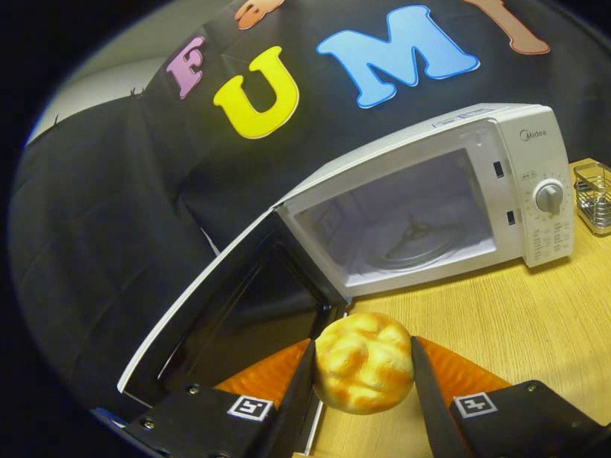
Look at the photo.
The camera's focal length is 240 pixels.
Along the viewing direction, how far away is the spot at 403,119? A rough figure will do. 0.52 metres, roughly.
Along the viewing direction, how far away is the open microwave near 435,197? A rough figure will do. 0.48 metres, roughly.
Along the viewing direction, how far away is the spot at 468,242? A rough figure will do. 0.30 metres, roughly.
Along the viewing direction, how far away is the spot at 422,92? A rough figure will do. 0.46 metres, roughly.
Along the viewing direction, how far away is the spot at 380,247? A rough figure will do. 0.44 metres, roughly.
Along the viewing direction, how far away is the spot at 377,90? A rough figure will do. 0.51 metres, roughly.
